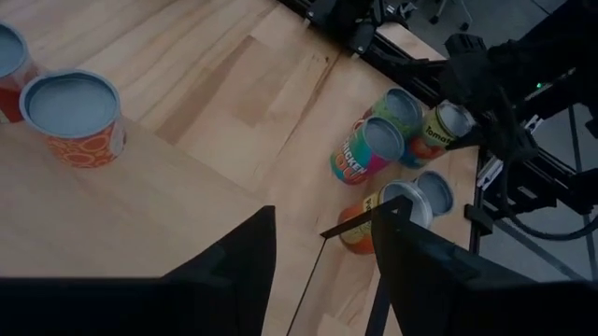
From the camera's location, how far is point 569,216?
7.113 feet

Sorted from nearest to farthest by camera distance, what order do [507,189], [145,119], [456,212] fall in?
[145,119] < [456,212] < [507,189]

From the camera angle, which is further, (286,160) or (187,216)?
(286,160)

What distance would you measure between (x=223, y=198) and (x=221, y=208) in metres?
0.011

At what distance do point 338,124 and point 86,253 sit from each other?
0.360 m

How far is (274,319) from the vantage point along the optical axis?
28.4cm

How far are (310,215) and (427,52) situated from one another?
504mm

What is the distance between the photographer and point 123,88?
0.364 metres

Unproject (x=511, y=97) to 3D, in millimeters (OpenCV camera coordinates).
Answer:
(242, -84, 344)

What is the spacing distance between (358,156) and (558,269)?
7.346ft

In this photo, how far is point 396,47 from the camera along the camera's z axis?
0.595 metres

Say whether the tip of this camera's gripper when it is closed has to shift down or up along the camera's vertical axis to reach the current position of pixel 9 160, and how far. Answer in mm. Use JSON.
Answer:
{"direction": "up", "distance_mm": 28}

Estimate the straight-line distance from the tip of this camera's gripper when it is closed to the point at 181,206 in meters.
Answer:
0.222

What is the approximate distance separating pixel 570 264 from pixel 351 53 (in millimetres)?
2304

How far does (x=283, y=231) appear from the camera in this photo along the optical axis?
32.1 centimetres

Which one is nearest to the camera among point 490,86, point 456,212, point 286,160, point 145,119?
point 490,86

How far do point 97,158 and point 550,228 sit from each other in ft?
8.532

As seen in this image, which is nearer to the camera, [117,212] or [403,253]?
[403,253]

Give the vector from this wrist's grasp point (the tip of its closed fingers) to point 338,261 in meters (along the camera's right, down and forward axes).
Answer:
(0.037, 0.096, 0.271)

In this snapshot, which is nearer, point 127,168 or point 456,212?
point 127,168

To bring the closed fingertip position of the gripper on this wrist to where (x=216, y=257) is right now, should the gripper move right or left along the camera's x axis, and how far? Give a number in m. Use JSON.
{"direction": "left", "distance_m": 0.029}

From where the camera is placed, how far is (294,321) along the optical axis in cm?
33.0

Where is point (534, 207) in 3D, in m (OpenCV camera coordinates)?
(0.514, 0.081, 0.657)

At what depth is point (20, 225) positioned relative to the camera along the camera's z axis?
238 millimetres

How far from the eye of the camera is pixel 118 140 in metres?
0.272

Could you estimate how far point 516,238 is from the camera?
185.0 cm

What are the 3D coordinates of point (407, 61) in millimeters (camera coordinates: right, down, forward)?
(200, -206, 565)
